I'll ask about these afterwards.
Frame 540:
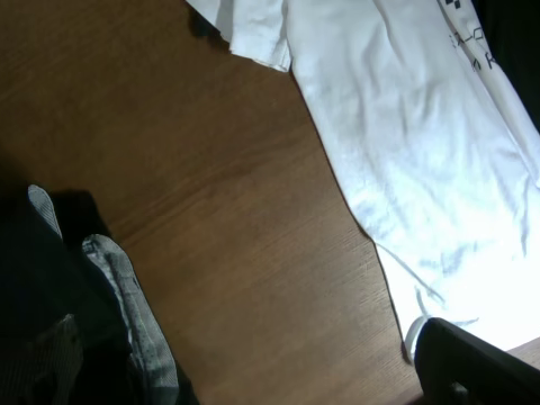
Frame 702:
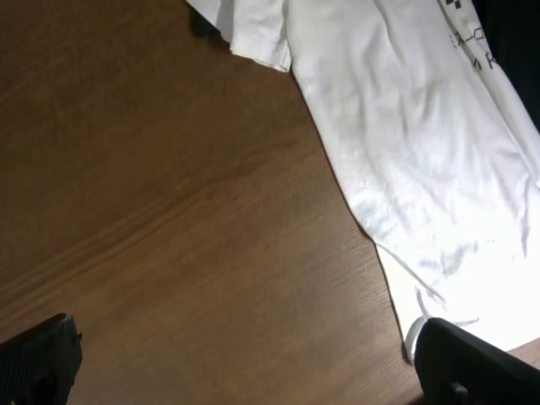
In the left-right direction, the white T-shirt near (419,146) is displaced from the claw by 16.9 cm right.
